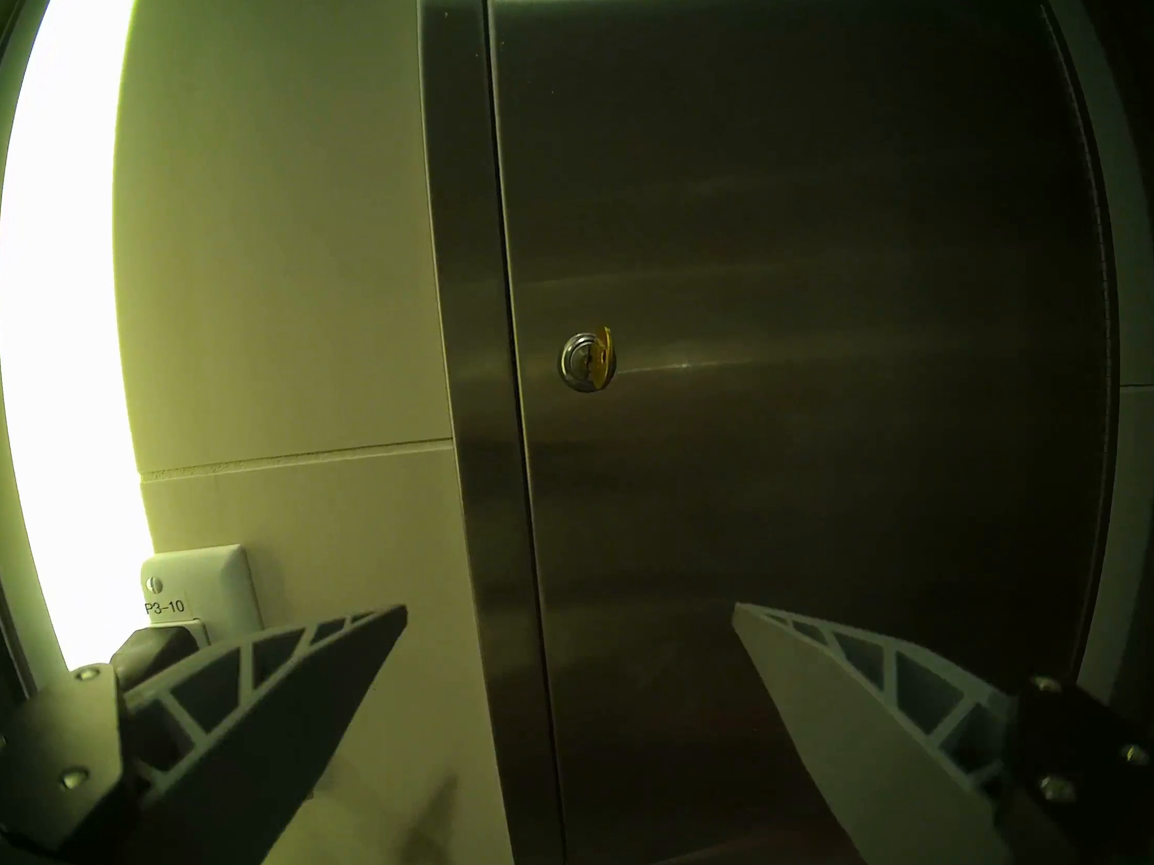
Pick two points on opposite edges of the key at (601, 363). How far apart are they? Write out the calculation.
True size ≈ 2.4 cm
Endpoints: (601, 327), (601, 389)
Size in pixels = 389 − 327 = 62 px
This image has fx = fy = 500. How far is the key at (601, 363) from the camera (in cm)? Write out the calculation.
Distance = focal length × true size ÷ size in pixels = 500 × 2.4 ÷ 62 = 19.4 cm
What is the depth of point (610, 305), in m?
0.190
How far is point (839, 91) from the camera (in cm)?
19.4
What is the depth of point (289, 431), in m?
0.180
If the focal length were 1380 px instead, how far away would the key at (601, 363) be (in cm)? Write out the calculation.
Distance = focal length × true size ÷ size in pixels = 1380 × 2.4 ÷ 62 = 53.4 cm
